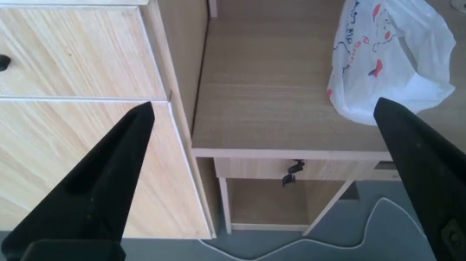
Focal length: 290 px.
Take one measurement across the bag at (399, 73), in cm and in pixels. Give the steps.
Physical size ≈ 22.2 cm
Opposite edges: (341, 16), (433, 106)
Size in the image = √((433 - 341)² + (106 - 16)²) = 129 px
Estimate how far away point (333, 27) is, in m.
0.618
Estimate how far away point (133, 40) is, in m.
0.272
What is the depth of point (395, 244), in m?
1.059
